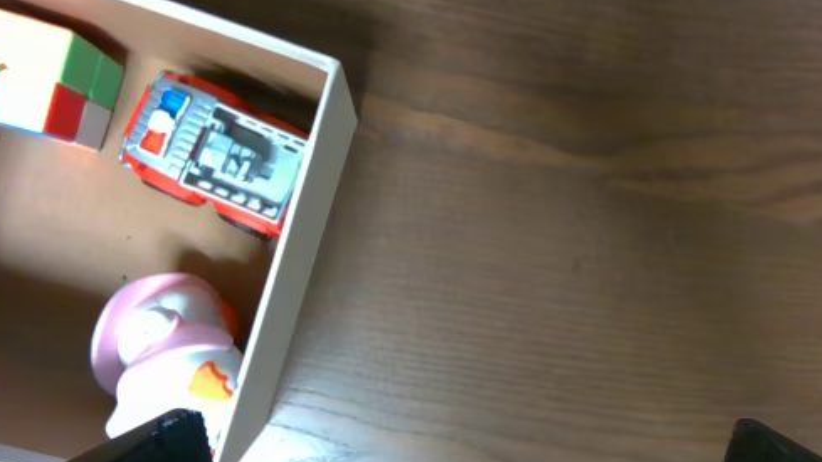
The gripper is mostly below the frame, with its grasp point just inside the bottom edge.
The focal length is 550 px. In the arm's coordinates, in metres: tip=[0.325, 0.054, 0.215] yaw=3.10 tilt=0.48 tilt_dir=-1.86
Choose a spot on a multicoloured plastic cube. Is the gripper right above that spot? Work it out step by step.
Multicoloured plastic cube: pixel (24, 76)
Going straight down, the gripper lands at: (412, 329)
Gap right in the image ≈ -0.178 m
Gap up in the image ≈ 0.119 m
Image right, in the arm's axes = (cos(yaw), sin(yaw)) = (cos(3.10), sin(3.10)) = (-0.999, 0.042)
Image up, in the arm's axes = (-sin(yaw), cos(yaw)) = (-0.042, -0.999)
Move = gap right * image right + gap up * image up = -0.178 * (-0.999, 0.042) + 0.119 * (-0.042, -0.999) = (0.173, -0.126) m
New position = tip + move = (0.325, 0.054) + (0.173, -0.126) = (0.498, -0.072) m
Length of the move = sqrt(0.173^2 + (-0.126)^2) = 0.214 m
Lined up (within 0.02 m)? 0.214 >= 0.02, so no
